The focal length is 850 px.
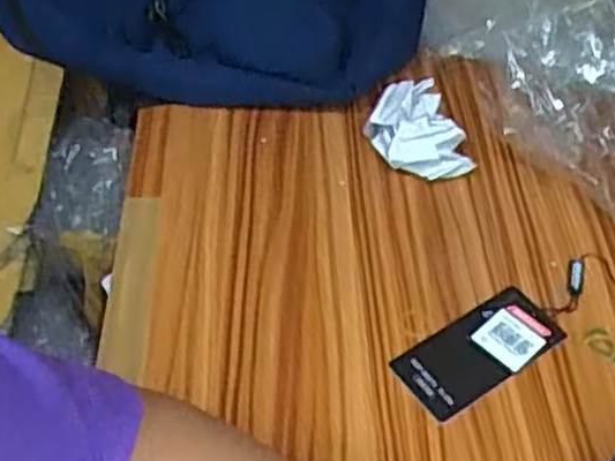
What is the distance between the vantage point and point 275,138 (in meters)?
0.63

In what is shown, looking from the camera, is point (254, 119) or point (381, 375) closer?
point (381, 375)

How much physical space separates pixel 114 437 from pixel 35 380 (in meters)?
0.03

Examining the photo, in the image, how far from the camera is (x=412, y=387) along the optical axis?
1.688 feet

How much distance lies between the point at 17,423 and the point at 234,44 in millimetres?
425

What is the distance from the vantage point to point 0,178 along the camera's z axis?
600 mm

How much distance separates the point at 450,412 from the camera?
50.7cm

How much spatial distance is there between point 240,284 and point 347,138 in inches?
6.05

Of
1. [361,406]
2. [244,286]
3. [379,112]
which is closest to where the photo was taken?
[361,406]

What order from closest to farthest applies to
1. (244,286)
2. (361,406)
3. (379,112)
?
(361,406) → (244,286) → (379,112)

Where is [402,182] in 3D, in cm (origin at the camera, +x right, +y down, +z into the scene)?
(6.9, -3.5, 62.5)

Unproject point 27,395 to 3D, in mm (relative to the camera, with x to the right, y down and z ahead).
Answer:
(-90, 53, 270)

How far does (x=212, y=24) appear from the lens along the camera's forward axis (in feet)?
2.06

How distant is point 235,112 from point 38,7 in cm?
17.9

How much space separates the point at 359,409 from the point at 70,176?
0.27 m

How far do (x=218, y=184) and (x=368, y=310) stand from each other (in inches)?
5.48

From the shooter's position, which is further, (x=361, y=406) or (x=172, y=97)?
(x=172, y=97)

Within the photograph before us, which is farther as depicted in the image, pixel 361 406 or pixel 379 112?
pixel 379 112

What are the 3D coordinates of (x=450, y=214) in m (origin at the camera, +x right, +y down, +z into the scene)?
(0.103, -0.011, 0.617)

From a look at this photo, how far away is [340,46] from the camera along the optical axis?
67.9 centimetres

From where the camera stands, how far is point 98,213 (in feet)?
2.00

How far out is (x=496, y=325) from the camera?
1.781 ft

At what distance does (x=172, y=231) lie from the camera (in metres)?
0.59
